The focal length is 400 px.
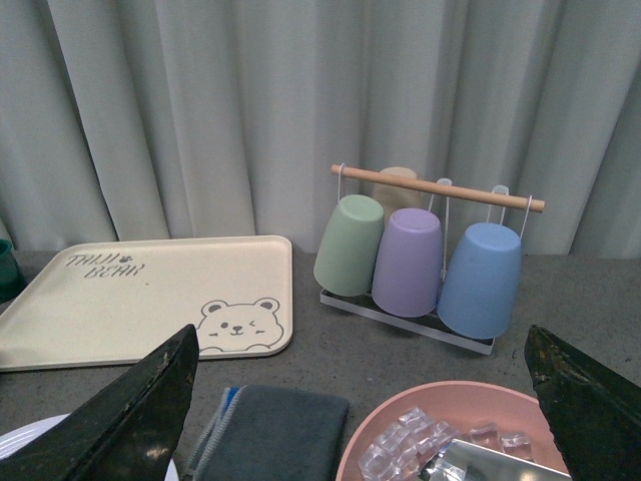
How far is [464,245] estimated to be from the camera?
0.41 m

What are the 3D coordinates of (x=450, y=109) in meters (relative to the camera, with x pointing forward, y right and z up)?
(0.576, 0.187, 0.197)

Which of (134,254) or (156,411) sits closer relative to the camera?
(156,411)

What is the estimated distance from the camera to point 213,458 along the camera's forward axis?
0.35 m

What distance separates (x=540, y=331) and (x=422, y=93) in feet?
1.65

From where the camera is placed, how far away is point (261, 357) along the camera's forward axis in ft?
1.53

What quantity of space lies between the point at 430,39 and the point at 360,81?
101 millimetres

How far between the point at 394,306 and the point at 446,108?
0.30 metres

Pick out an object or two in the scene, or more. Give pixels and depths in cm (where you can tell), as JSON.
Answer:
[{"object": "pink bowl", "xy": [402, 406], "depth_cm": 30.8}, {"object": "plate", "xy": [17, 440]}]

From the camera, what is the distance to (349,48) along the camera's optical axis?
510mm

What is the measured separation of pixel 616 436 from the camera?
2.88 inches

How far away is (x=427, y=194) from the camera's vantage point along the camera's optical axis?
52.3 centimetres

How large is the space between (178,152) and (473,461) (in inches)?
20.75

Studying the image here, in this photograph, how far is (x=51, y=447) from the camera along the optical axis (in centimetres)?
6.2

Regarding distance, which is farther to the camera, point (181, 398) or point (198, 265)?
point (198, 265)

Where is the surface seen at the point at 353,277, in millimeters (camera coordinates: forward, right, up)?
(465, 37, -37)

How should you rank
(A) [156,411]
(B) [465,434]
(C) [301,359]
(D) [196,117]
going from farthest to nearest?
(D) [196,117] > (C) [301,359] > (B) [465,434] > (A) [156,411]

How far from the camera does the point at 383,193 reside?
53.4cm
